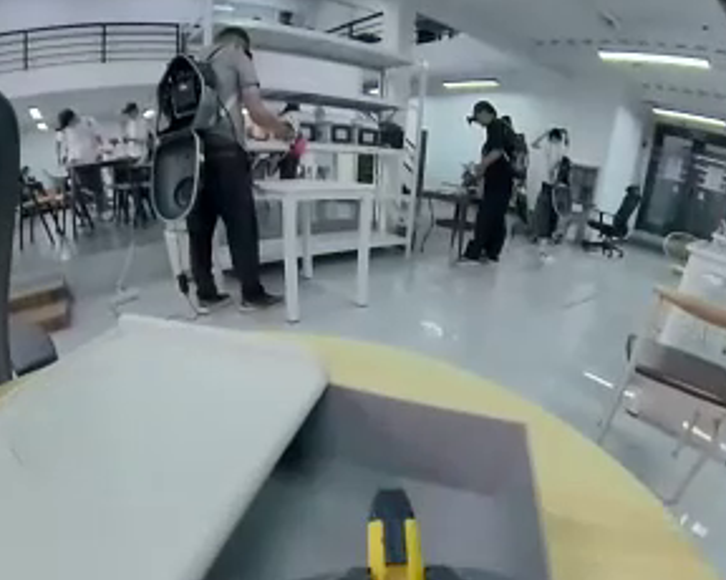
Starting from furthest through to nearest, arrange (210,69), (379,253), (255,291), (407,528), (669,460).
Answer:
(379,253) → (255,291) → (210,69) → (669,460) → (407,528)

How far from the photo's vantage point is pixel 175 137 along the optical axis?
190.0 centimetres

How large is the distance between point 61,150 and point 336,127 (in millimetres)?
2944

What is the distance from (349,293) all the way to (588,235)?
4.552 m

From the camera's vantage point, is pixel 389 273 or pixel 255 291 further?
pixel 389 273

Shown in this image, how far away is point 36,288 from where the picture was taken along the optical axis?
2257 millimetres

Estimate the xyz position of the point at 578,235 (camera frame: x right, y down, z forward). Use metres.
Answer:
(3.276, -0.953, 5.491)

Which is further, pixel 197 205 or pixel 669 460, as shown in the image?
pixel 197 205

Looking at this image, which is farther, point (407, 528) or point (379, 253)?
point (379, 253)

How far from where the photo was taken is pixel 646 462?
1196 mm

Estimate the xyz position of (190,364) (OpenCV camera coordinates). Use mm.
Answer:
(-91, 36, 189)

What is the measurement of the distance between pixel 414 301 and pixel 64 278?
2.690 meters

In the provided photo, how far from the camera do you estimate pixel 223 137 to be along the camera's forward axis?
1922 millimetres

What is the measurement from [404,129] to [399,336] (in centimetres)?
232.5

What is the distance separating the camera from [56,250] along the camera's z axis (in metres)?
3.040

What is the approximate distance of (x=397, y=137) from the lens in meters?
3.553

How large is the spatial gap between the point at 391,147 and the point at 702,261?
2.788 meters

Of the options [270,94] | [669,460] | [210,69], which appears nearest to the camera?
[669,460]

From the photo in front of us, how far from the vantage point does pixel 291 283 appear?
2145 mm

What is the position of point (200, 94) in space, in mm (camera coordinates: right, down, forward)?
(-803, -1004, 1837)

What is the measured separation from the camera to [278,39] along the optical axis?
9.038 feet

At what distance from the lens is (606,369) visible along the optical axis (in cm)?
193.4

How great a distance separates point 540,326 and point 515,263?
160.3 cm
